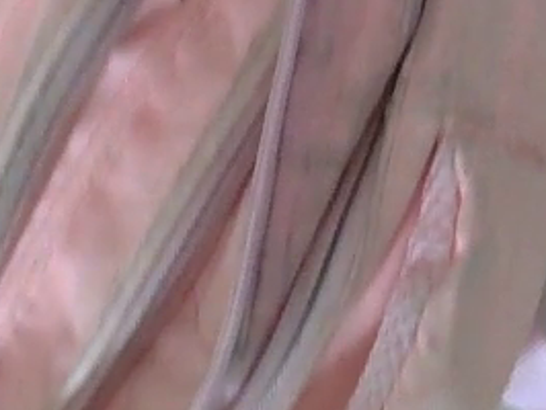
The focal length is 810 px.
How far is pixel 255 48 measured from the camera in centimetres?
18.4

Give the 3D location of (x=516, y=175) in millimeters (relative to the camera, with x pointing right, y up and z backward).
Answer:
(50, 6, -171)

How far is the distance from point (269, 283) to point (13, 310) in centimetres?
8.4

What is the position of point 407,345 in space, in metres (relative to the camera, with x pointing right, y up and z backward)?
(0.026, -0.027, -0.160)

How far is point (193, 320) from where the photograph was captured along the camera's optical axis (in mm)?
181

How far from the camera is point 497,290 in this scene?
0.167m

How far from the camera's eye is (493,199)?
165 millimetres

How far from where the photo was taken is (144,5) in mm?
199

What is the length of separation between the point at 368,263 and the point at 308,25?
51 mm

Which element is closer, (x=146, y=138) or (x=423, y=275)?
(x=423, y=275)

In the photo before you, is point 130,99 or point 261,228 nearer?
point 261,228

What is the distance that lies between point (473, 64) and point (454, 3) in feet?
0.045

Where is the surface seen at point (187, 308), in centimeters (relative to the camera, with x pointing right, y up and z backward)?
(-2.0, -2.4, -18.2)

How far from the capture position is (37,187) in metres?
0.208

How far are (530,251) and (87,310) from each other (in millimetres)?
102

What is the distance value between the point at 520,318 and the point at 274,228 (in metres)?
0.056

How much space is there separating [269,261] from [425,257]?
0.104 ft

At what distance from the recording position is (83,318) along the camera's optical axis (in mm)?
194

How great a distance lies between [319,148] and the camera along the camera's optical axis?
0.172 meters

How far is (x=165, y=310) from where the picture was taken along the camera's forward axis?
0.184 m
